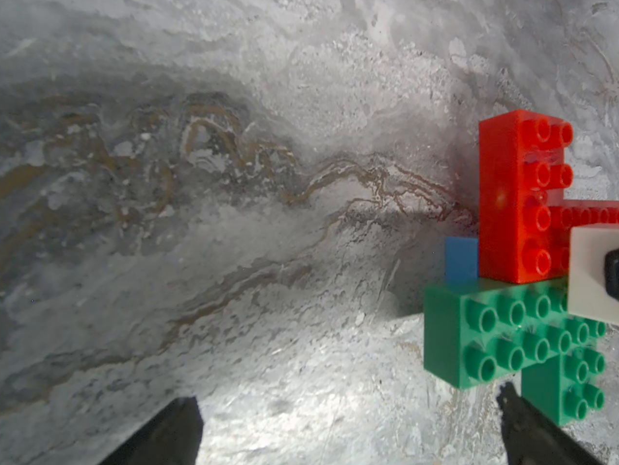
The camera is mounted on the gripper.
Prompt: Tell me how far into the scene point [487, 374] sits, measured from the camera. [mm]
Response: Around 107mm.

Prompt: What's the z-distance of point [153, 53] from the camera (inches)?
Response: I'd say 4.2in.

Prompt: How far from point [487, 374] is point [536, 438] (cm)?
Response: I get 3.3cm.

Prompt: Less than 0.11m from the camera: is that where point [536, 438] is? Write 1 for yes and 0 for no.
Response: 1

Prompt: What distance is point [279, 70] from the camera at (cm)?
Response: Somewhere near 12.1cm.

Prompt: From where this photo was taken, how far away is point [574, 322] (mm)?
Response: 128mm or so.

